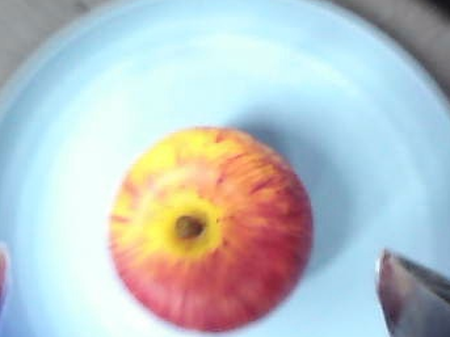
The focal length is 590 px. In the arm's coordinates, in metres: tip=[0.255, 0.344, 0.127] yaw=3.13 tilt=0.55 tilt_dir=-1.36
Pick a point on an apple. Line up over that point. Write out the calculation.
Apple: pixel (213, 219)
Spot straight below the gripper: (211, 262)
Error right in the image: about 0.001 m
Error up in the image: about 0.013 m
Image right, in the arm's axes = (cos(yaw), sin(yaw)) = (cos(3.13), sin(3.13)) = (-1.000, 0.012)
Image up, in the arm's axes = (-sin(yaw), cos(yaw)) = (-0.012, -1.000)
Move = error right * image right + error up * image up = 0.001 * (-1.000, 0.012) + 0.013 * (-0.012, -1.000) = (-0.001, -0.013) m
New position = tip + move = (0.255, 0.344) + (-0.001, -0.013) = (0.254, 0.331) m
Distance to move = sqrt((-0.001)^2 + (-0.013)^2) = 0.013 m
Already lined up (within 0.02 m)? 0.013 < 0.02, so yes
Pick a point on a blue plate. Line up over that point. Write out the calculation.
Blue plate: pixel (268, 60)
Spot straight below the gripper: (211, 262)
Error right in the image: about 0.017 m
Error up in the image: about 0.079 m
Image right, in the arm's axes = (cos(yaw), sin(yaw)) = (cos(3.13), sin(3.13)) = (-1.000, 0.012)
Image up, in the arm's axes = (-sin(yaw), cos(yaw)) = (-0.012, -1.000)
Move = error right * image right + error up * image up = 0.017 * (-1.000, 0.012) + 0.079 * (-0.012, -1.000) = (-0.018, -0.079) m
New position = tip + move = (0.255, 0.344) + (-0.018, -0.079) = (0.237, 0.265) m
Distance to move = sqrt((-0.018)^2 + (-0.079)^2) = 0.081 m
Already lined up (within 0.02 m)? 0.081 >= 0.02, so no
